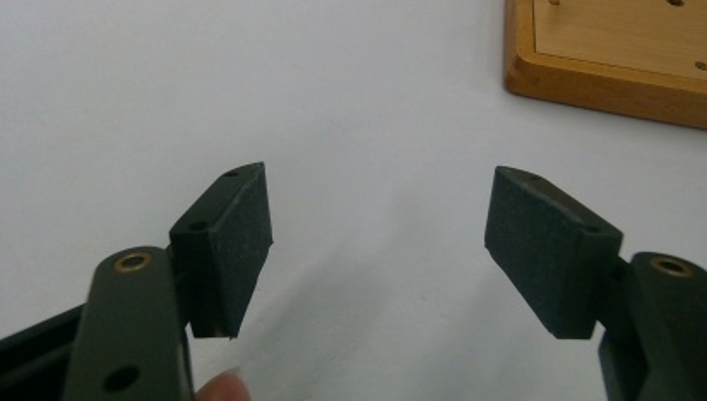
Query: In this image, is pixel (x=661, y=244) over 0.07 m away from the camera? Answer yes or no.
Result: Yes
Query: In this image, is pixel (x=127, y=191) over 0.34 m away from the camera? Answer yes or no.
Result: No
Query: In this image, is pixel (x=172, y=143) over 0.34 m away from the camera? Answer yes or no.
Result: No
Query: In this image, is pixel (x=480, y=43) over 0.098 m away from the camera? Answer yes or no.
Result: Yes
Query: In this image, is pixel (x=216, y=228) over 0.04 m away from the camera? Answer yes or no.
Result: Yes
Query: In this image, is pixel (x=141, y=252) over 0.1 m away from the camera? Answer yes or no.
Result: No
